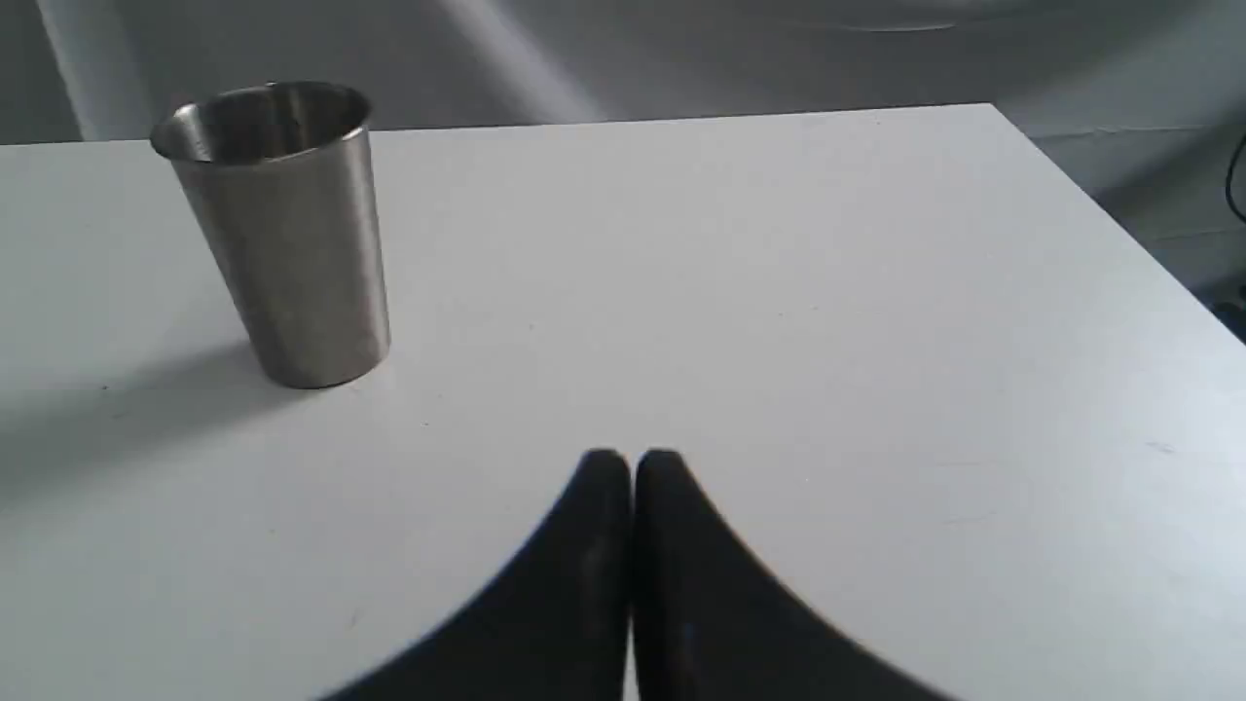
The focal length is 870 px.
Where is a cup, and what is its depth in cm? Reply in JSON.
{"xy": [305, 205], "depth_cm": 35.5}
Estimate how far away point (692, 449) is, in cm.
38.0
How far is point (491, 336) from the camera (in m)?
0.450
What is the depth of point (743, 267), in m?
0.510
